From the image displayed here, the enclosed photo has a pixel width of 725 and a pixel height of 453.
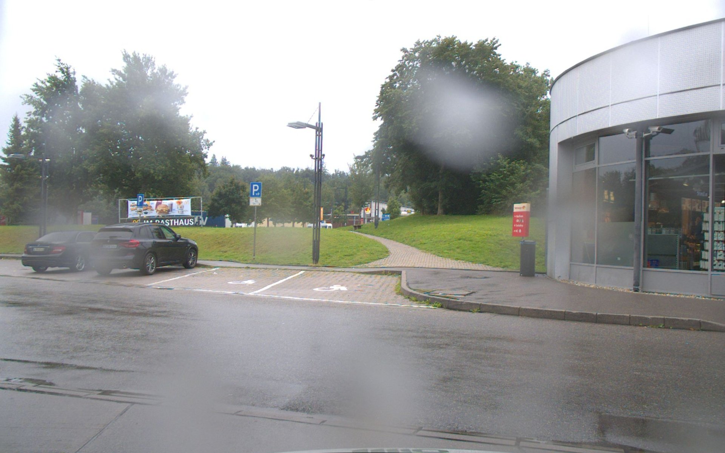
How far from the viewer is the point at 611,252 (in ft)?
49.5

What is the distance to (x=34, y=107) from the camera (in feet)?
175

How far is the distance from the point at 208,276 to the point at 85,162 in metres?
44.7

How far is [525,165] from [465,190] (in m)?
9.35

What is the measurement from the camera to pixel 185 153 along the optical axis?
54957 mm

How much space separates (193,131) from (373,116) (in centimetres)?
1909

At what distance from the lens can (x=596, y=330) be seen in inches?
365

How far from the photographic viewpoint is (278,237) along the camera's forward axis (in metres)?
29.4

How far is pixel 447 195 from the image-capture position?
49401mm

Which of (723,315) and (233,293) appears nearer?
(723,315)

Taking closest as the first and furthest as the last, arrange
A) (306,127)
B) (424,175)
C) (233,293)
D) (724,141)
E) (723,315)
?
(723,315) → (233,293) → (724,141) → (306,127) → (424,175)

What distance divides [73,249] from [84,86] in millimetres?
31790

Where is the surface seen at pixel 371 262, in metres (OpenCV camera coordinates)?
(0.13, 1.44, 23.01)

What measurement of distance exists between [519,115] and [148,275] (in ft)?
122

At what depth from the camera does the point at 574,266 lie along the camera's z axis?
16609 millimetres

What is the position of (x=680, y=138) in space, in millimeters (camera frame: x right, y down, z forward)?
(7947, -2051, 15544)

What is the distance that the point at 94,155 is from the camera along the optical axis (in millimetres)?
49561

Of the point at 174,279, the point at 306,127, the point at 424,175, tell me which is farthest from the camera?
the point at 424,175

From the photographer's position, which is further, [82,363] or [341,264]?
[341,264]

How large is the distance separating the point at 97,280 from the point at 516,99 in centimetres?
3168

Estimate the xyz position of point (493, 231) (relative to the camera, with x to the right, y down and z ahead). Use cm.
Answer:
(623, 43, 3029)

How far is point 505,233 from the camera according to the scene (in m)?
30.2

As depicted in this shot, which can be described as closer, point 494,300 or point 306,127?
point 494,300
